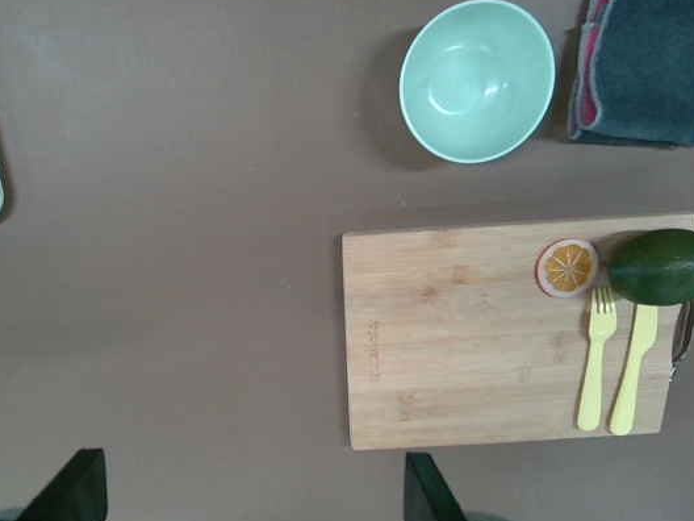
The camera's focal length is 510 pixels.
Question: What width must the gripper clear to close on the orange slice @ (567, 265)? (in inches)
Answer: Just about 2.2 inches.

